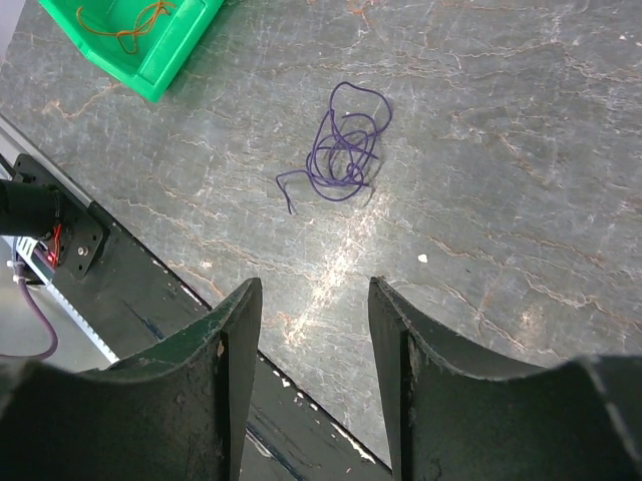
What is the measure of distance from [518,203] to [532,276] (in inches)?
2.00

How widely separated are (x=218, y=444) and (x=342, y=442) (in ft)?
0.865

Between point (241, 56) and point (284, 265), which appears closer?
point (284, 265)

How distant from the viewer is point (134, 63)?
0.409m

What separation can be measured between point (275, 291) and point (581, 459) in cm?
32.0

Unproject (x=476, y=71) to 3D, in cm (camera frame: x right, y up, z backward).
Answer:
(11.7, 12.6, -28.8)

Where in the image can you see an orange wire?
(140,19)

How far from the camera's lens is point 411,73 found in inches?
12.14

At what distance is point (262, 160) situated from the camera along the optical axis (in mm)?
361

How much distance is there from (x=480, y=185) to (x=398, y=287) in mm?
96

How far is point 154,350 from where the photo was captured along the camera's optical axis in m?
0.085

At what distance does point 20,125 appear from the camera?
1.716 ft

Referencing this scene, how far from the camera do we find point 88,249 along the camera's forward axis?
43.9 centimetres

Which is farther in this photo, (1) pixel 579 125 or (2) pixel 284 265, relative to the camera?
(2) pixel 284 265

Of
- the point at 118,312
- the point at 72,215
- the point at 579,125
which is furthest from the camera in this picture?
the point at 72,215

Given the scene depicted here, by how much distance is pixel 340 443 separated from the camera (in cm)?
31.7

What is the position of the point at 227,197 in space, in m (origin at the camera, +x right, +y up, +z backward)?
(-0.088, 0.041, -0.376)

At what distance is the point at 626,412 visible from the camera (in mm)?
31
